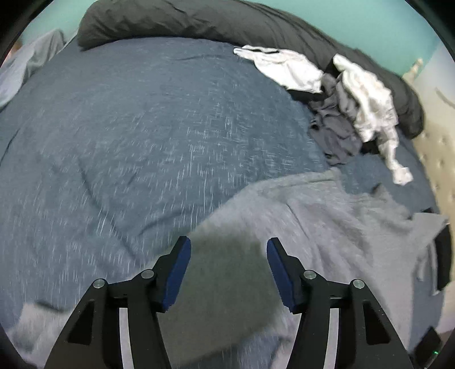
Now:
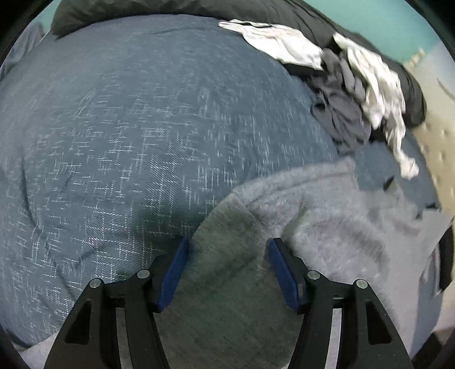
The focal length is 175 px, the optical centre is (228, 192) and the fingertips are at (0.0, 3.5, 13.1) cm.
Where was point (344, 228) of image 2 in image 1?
[331, 224]
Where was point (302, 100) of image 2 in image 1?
[301, 122]
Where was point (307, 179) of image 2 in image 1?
[299, 182]
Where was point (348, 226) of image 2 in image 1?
[335, 222]
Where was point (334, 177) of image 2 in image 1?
[321, 182]
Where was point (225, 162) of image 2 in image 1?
[244, 170]
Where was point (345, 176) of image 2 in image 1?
[331, 181]
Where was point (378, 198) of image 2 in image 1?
[362, 199]
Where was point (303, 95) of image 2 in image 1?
[302, 118]
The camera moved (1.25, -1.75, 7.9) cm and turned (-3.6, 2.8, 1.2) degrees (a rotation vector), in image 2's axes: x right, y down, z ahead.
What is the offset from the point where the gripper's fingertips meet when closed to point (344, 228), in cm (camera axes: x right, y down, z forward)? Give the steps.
Same point in image 1: (331, 224)
Lens distortion: too large to triangulate
Estimated depth ≈ 13.6 cm
Right of the camera ≈ 10.9 cm
Down from the camera ≈ 3.4 cm
Offset = (right, down, depth) − fingertips = (10.9, 3.4, 13.6) − (0.0, 3.5, 13.1) = (10.9, -0.1, 0.5) cm
Between the fingers? no
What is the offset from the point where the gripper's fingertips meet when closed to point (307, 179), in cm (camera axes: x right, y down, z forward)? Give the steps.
Same point in image 1: (299, 182)
Lens distortion: small
Corrected for the turn = (299, 182) rotated by (3.6, -2.8, -1.2) degrees = (289, 170)
Disparity in x = 289 − 307 = -18 px
Pixels from centre = 289 − 228 = 61 px
Depth = (focal length × move right − pixels from centre × move ahead) / disparity = (175 × 1.25 − 61 × 7.9) / (-18) = (218.75 − 481.9) / (-18) = -263.15 / (-18) = 14.6 cm
Right of the camera ≈ 7.1 cm
Down from the camera ≈ -1.1 cm
Offset = (right, down, depth) − fingertips = (7.1, -1.1, 14.6) − (0.0, 3.5, 13.1) = (7.1, -4.6, 1.5) cm
Between the fingers? no
